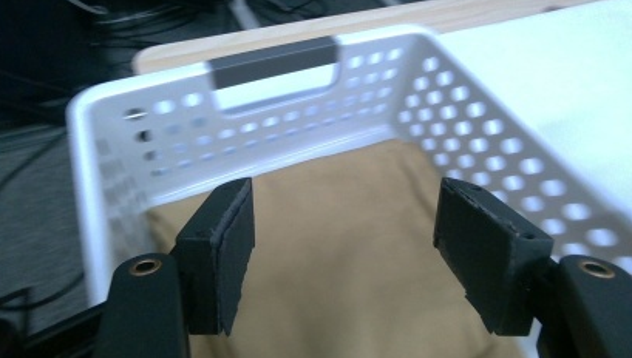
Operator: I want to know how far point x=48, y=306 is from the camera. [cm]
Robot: Approx. 80.4 centimeters.
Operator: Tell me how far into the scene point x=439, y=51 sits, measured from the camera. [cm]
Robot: Approx. 21.1 centimeters.
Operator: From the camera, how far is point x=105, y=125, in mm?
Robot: Approx. 165 millimeters.
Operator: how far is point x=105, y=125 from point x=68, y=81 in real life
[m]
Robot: Approx. 1.179 meters.
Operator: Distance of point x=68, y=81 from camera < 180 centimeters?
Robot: Yep.
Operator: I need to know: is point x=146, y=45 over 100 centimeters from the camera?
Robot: Yep.
